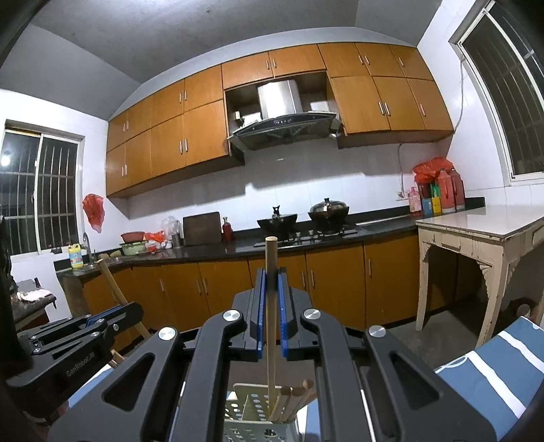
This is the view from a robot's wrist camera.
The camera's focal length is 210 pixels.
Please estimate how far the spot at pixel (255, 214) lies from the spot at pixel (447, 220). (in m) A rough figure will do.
1.6
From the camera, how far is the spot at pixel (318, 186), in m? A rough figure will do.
1.8
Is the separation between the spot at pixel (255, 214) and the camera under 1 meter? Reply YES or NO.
NO.
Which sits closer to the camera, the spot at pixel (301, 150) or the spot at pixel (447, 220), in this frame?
spot at pixel (447, 220)
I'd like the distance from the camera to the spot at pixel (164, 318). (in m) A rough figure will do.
1.6
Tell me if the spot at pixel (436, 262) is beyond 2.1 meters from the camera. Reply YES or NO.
NO.
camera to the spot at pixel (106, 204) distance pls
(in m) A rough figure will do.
1.9
